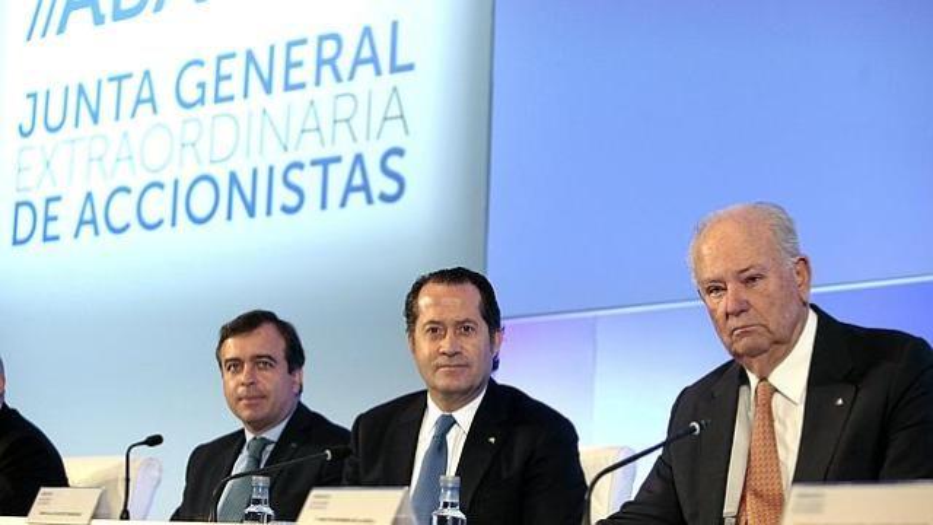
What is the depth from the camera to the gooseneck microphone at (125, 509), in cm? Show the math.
Edges: (157, 434), (120, 519)
Actual size parallel to the image plane ~ 24.6 cm
Size in pixels = sqrt((157 - 120)**2 + (519 - 434)**2) = 93 px
Focal length ~ 2750 px
Depth = focal length * actual size / size in pixels = 2750 * 24.6 / 93 = 727.4 cm
